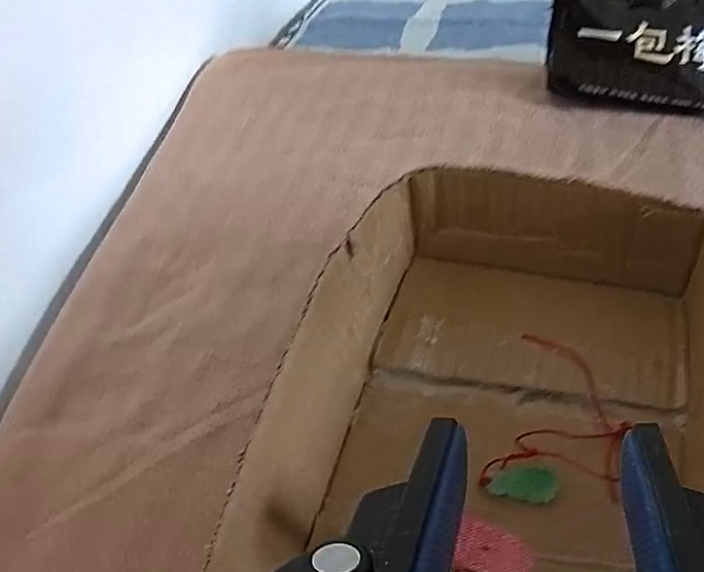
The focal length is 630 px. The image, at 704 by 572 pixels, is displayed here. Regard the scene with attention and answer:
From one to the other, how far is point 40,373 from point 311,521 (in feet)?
0.64

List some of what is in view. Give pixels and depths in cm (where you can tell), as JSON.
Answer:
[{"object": "open cardboard box", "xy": [321, 340], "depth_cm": 27.5}, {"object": "pink blanket", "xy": [126, 350], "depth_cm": 34.8}, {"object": "red cord", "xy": [564, 442]}]

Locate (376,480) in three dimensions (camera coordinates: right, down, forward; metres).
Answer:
(0.008, 0.085, 0.272)

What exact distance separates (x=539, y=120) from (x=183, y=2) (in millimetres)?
312

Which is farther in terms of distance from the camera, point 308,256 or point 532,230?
point 308,256

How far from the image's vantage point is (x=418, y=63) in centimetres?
50.6

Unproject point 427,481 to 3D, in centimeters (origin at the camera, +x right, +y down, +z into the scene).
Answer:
(1.0, 3.0, 9.3)

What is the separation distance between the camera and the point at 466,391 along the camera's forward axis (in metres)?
0.29

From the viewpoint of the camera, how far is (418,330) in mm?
320

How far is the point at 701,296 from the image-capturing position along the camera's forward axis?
272 mm

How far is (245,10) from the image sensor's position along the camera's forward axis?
0.58 meters

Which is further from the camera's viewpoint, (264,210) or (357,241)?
(264,210)

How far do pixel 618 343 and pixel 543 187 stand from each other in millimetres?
87

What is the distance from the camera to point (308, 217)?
0.40m

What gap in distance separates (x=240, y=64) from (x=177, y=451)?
13.63 inches

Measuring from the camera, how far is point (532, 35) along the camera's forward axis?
0.56m

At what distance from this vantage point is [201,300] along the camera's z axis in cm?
36.4

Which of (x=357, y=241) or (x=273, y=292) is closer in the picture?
(x=357, y=241)
